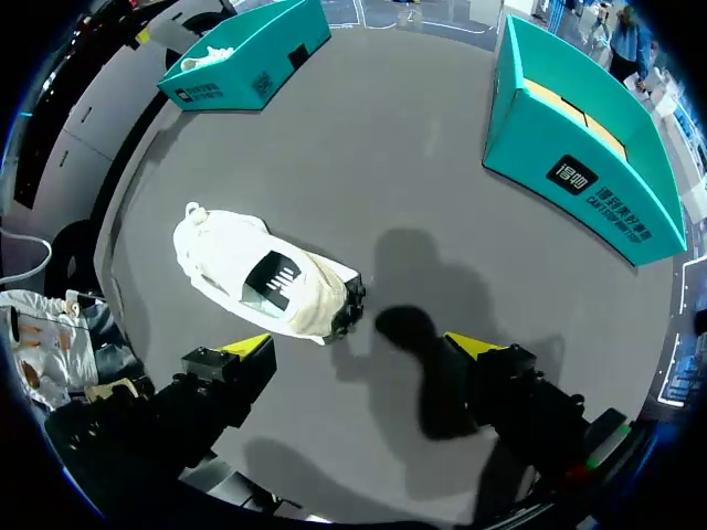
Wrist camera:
From the viewpoint of this photo, the shoe seen at [265, 275] is 242 mm away.
In this image, the depth of point [262, 165] is roughly 329 mm.
The distance from the camera to point [322, 292] is 174 mm.
